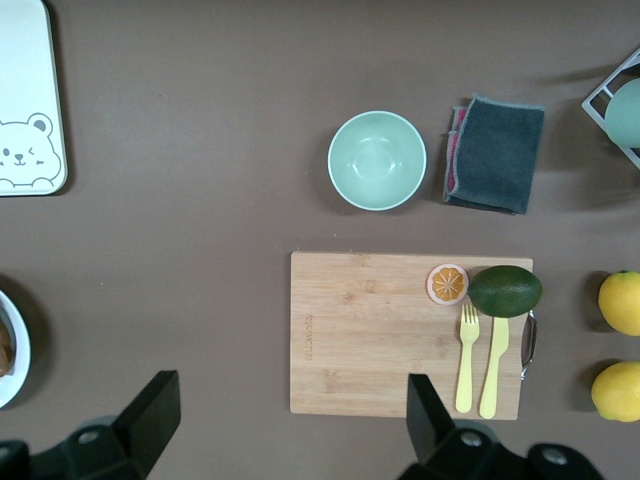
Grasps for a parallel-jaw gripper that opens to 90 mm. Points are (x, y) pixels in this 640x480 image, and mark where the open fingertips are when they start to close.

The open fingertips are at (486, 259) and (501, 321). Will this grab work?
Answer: Yes

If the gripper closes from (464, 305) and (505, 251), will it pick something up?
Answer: No

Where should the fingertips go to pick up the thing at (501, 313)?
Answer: [[477, 314], [519, 260]]

